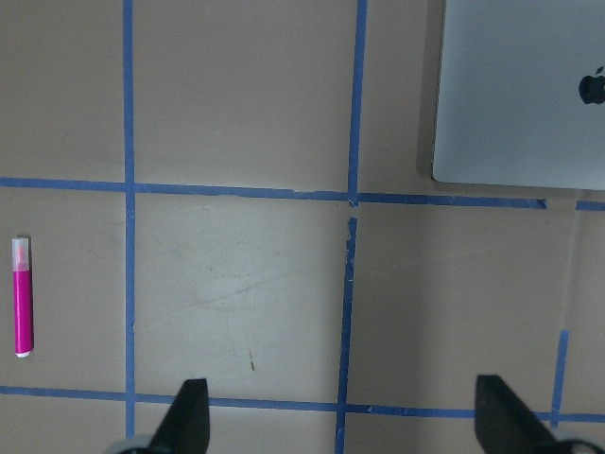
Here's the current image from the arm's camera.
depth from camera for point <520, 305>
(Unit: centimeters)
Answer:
48.0
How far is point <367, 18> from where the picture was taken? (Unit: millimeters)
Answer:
447
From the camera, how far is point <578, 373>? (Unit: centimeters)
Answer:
48.8
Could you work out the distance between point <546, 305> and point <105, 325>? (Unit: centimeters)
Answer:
49.0
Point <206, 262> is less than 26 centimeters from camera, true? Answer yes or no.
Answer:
No
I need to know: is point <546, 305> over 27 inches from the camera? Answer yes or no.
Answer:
No
